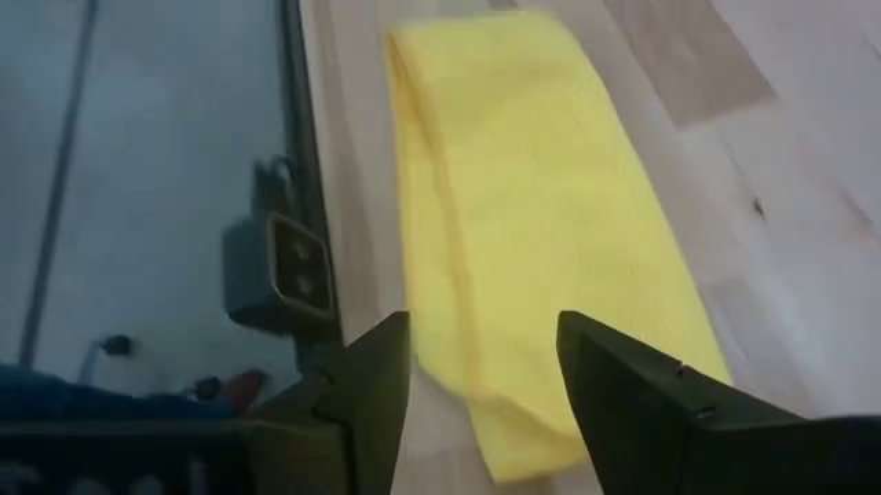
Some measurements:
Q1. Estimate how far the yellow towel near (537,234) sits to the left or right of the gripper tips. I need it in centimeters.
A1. Roughly 3.2 cm to the right.

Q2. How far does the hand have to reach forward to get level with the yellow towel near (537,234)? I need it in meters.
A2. About 0.091 m, forward only.

